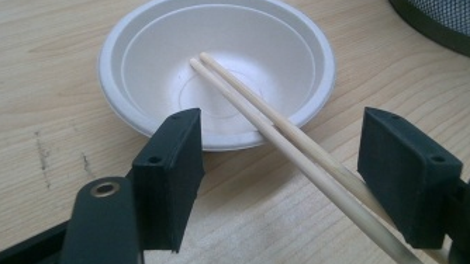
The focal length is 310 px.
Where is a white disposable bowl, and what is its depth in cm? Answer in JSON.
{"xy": [259, 37], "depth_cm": 21.2}
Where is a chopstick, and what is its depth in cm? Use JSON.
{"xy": [311, 173], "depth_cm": 10.0}
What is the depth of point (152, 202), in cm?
7.2
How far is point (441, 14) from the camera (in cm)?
25.9
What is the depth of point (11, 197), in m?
0.158
